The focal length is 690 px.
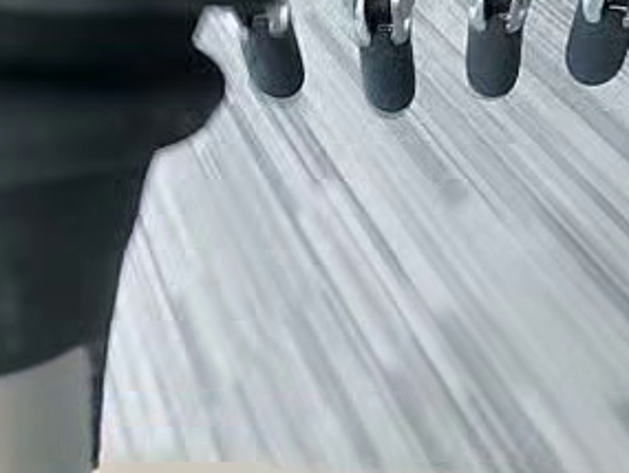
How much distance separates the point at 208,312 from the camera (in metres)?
0.973

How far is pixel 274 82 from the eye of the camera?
0.169 meters

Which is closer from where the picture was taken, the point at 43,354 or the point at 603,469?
the point at 43,354

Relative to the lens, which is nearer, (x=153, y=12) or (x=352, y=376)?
(x=153, y=12)

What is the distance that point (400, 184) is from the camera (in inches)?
32.27

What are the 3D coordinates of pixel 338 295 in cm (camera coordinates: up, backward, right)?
(-7.1, -83.8, 3.0)

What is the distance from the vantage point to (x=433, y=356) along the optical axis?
73.6 cm

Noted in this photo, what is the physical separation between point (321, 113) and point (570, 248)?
0.396m

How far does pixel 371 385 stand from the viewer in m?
0.778

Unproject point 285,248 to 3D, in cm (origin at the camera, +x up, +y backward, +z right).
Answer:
(-1.6, -91.0, -3.6)

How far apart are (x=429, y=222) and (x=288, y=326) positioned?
0.749ft

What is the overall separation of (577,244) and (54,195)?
0.677 metres

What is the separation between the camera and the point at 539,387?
0.658 meters

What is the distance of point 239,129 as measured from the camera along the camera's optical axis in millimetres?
1025

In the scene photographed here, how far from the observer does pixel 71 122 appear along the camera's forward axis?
0.160 feet

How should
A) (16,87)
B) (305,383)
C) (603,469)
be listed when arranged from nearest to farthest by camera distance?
(16,87) → (603,469) → (305,383)

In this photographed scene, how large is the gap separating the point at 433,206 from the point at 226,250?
0.329 m

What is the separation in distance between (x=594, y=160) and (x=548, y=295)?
0.465 ft

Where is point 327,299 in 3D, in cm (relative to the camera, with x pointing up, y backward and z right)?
(-7.7, -84.6, 1.7)

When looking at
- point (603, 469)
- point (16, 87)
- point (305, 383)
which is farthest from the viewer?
point (305, 383)

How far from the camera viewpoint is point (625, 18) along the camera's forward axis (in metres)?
0.145

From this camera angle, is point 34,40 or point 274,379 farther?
point 274,379

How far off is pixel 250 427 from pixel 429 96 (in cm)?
46.3
